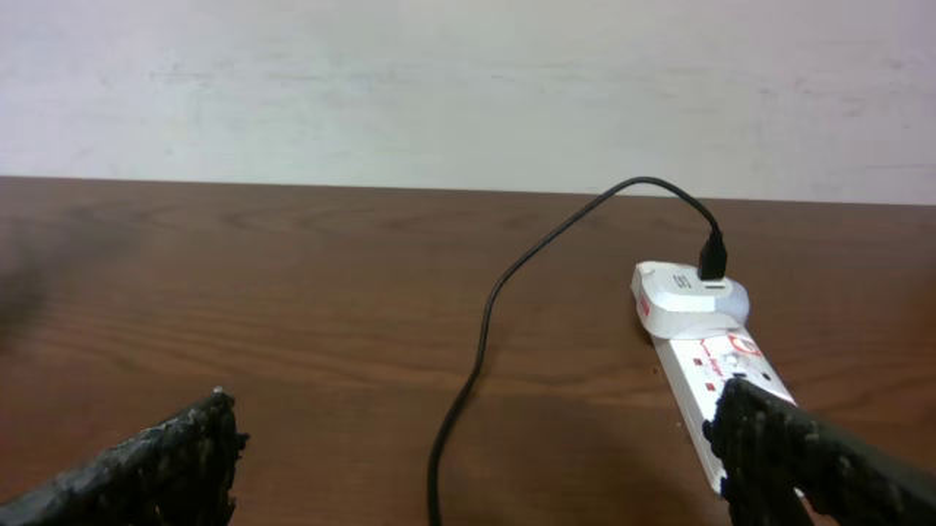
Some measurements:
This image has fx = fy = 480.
Determine if the white adapter at (693, 309) is positioned left of the end effector. Return a boolean.
False
How far is it, along the gripper's heading, from the fingertips to the white adapter at (693, 309), in cm?
Roughly 20.4 centimeters
